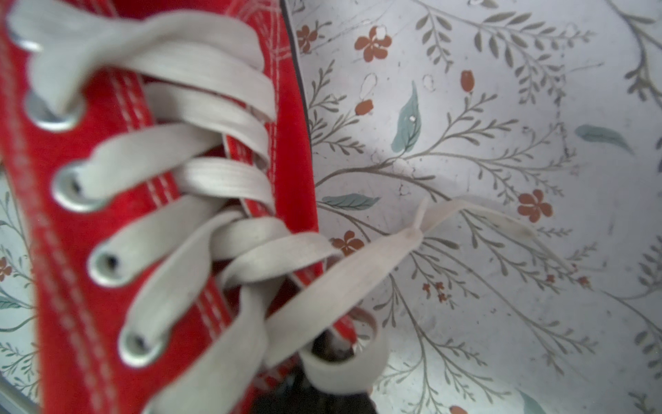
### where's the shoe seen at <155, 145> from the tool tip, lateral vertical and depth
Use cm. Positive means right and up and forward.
[-4.2, 7.4, -0.7]

